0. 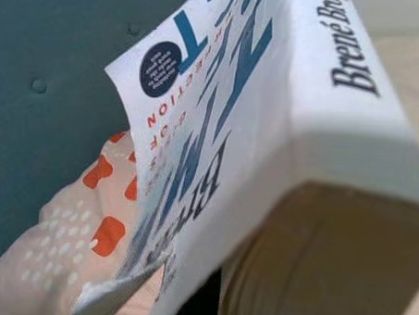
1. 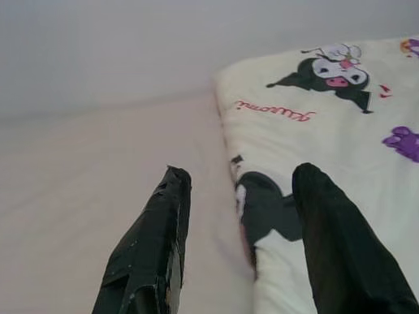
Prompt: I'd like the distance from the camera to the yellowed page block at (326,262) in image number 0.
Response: ~5.5 cm

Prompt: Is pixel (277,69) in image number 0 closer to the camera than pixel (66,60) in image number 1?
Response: Yes

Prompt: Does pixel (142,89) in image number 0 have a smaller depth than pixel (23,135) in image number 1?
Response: Yes

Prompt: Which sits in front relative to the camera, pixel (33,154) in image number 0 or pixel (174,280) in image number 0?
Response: Pixel (174,280) in image number 0

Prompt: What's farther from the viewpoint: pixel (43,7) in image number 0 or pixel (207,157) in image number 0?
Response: Pixel (43,7) in image number 0

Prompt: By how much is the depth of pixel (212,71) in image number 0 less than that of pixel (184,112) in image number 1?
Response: 66.3 cm

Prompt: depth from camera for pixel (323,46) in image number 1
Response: ~78.0 cm

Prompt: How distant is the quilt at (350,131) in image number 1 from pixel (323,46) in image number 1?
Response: ~33.4 cm

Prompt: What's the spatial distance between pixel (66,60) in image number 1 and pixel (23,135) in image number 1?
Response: ~21.6 cm

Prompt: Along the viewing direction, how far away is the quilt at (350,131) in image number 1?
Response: ~53.3 cm

